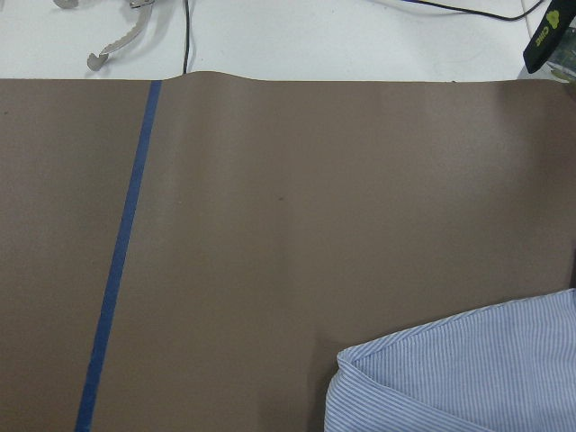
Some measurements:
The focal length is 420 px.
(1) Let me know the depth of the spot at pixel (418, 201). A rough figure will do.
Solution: 32 cm
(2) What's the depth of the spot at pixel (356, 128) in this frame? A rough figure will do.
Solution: 35 cm
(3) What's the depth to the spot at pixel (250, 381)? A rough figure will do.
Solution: 28 cm
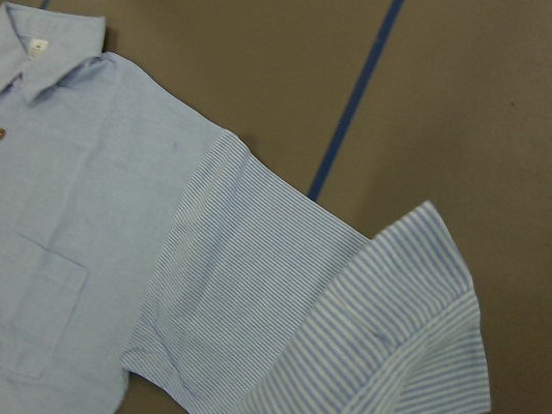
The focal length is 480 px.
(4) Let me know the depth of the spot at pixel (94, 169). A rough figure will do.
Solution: 47 cm
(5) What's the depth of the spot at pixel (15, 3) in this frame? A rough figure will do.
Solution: 58 cm
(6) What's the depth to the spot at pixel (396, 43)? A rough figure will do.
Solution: 41 cm
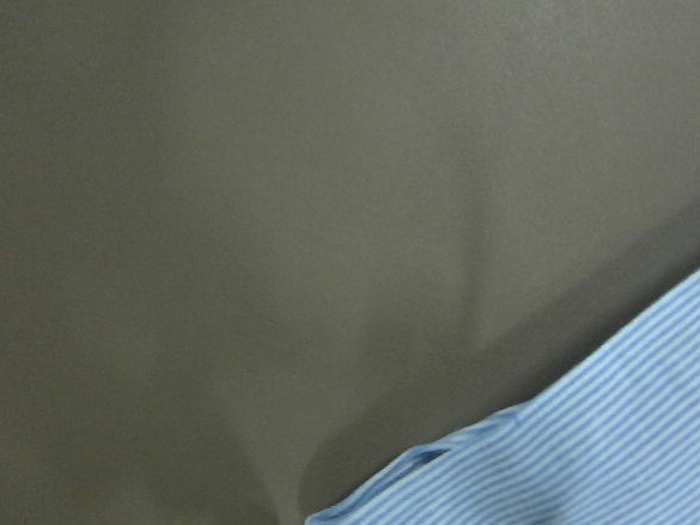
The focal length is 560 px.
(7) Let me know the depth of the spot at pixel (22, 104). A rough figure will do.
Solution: 15 cm
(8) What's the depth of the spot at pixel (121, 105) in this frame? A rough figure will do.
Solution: 15 cm
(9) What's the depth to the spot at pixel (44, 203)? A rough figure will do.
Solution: 15 cm
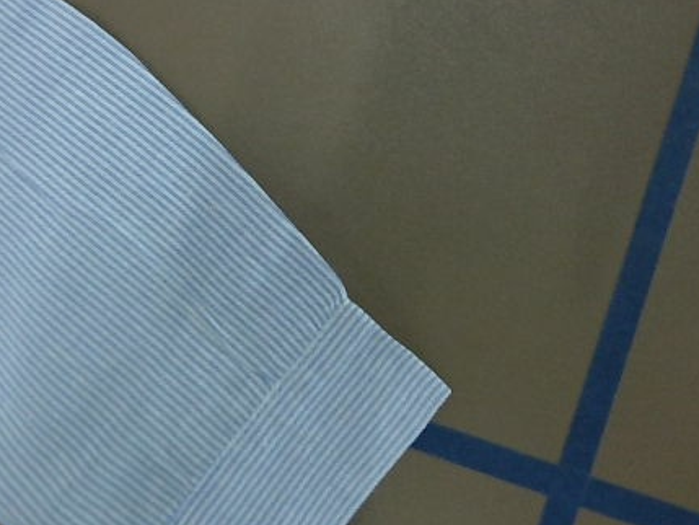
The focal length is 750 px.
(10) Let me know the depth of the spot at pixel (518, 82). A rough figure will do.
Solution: 24 cm
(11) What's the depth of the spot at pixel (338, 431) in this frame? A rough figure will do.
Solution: 23 cm
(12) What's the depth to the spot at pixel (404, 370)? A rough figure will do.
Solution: 24 cm
